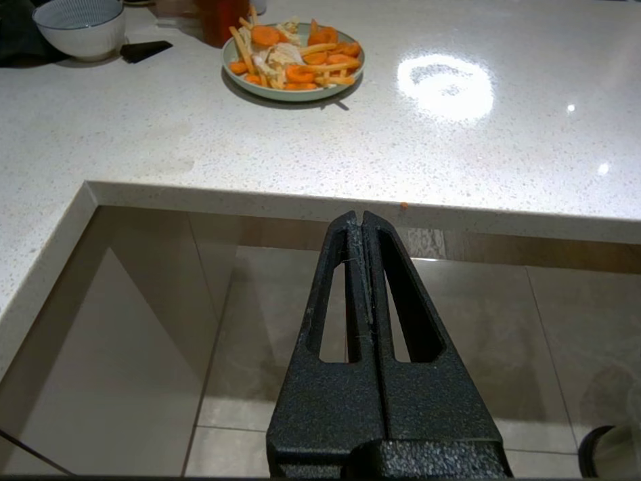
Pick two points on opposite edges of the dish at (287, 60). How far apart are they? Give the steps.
True size ≈ 19.6 cm
Opposite edges: (222, 60), (364, 60)
Apparent size = 364 − 222 = 142 px
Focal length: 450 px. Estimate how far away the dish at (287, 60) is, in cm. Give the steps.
Distance from the camera = focal length × true size ÷ apparent size = 450 × 19.6 ÷ 142 = 62.1 cm
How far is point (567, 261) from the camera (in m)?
1.544
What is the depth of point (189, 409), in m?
1.002
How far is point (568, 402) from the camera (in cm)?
121.8
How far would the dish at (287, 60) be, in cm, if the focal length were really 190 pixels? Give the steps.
Distance from the camera = focal length × true size ÷ apparent size = 190 × 19.6 ÷ 142 = 26.2 cm
